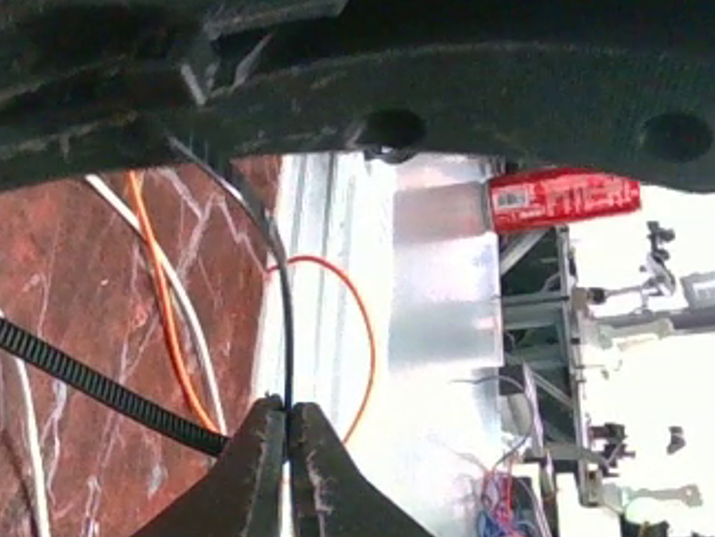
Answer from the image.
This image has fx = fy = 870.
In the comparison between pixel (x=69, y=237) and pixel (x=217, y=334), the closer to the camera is pixel (x=69, y=237).
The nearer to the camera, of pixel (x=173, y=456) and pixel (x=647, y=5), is pixel (x=647, y=5).
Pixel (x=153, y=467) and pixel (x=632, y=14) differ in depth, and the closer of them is pixel (x=632, y=14).
